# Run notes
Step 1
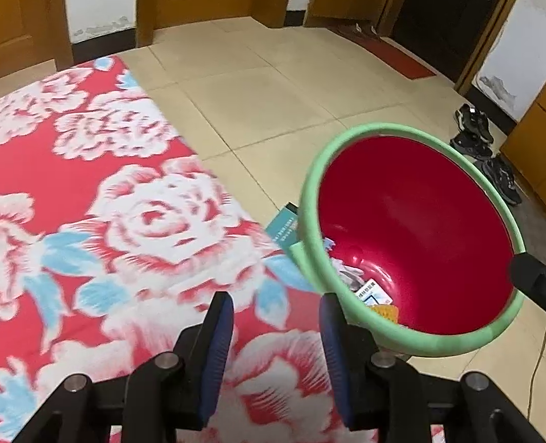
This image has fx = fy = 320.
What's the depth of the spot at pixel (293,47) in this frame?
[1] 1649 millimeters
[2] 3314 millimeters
1
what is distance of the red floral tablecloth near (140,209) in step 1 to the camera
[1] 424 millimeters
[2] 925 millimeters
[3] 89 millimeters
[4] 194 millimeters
4
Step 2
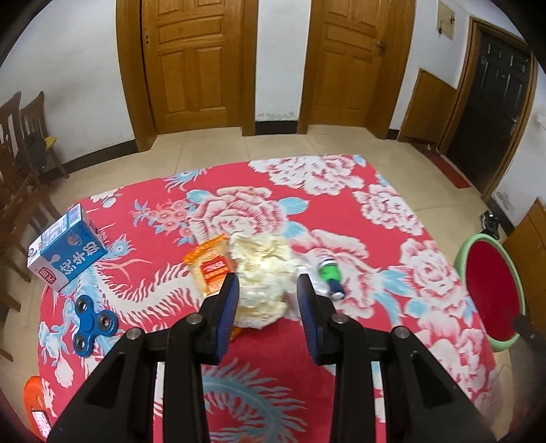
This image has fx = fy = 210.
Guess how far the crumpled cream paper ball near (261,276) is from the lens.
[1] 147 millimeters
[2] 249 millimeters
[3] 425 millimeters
1
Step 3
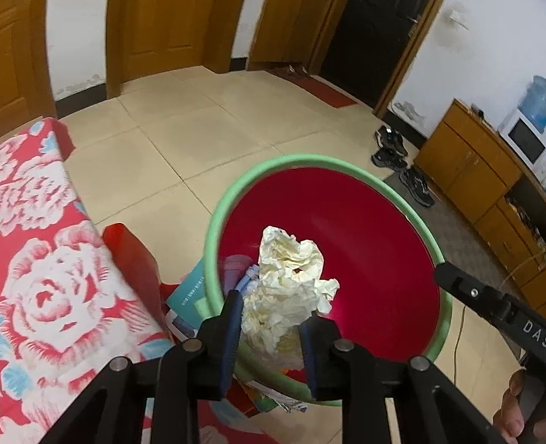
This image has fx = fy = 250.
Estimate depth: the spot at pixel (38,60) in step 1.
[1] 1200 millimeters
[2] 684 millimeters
1
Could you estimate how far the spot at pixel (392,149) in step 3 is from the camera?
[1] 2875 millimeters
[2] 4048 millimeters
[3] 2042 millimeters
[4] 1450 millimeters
4
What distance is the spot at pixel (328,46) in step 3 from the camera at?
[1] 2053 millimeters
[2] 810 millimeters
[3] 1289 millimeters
1
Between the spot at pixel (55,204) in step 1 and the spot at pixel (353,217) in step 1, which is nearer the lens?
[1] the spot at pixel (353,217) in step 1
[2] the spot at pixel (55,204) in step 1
2
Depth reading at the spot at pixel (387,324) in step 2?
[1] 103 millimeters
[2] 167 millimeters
2
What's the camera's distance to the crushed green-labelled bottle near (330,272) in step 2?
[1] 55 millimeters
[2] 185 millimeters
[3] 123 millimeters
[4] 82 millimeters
2
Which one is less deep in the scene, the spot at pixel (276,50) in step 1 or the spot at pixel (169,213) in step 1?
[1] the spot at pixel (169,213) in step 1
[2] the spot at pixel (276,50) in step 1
1
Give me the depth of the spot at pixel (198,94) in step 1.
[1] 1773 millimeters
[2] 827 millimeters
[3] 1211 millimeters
3
